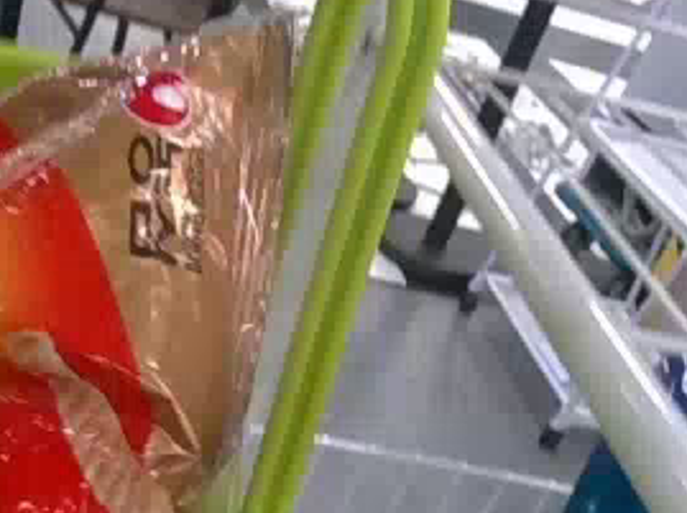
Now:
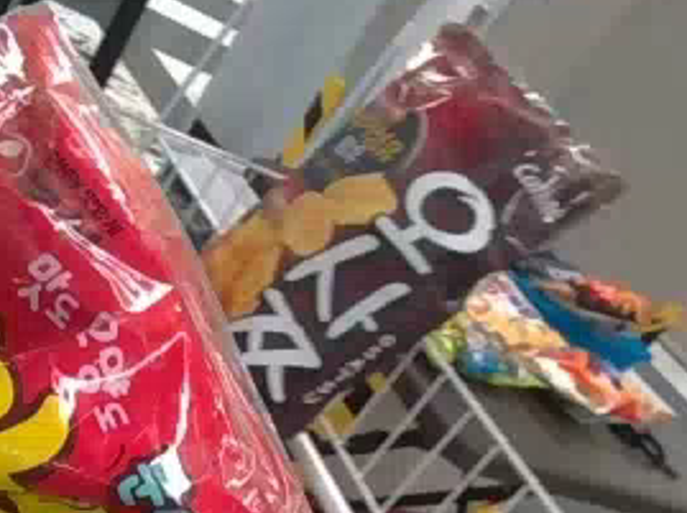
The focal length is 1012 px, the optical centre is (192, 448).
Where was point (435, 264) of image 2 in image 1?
out of view
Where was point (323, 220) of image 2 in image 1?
out of view
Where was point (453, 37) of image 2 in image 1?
out of view
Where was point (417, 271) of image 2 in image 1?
out of view
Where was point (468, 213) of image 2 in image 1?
out of view
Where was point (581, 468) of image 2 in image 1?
out of view
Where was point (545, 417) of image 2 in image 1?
out of view
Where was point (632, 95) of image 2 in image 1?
out of view
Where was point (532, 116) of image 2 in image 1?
out of view
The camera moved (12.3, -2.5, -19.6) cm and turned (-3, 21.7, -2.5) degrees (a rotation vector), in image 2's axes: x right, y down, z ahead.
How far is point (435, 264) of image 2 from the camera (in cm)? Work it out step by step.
In image 1: out of view, so can't triangulate
Estimated depth ~ 46.2 cm
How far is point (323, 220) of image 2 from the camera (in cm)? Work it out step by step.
In image 1: out of view, so can't triangulate
Estimated depth ~ 49.9 cm
